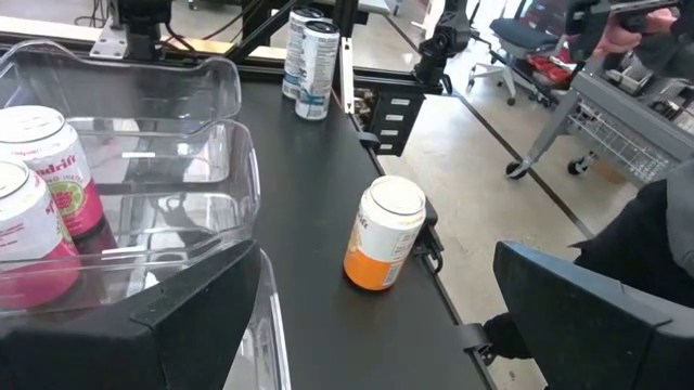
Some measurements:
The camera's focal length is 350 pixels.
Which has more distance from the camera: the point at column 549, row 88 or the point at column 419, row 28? point at column 419, row 28
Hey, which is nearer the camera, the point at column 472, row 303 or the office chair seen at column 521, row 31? point at column 472, row 303
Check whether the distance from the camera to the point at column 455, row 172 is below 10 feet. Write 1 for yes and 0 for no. 1
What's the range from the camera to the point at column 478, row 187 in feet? 6.8
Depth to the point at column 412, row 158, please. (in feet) 7.1
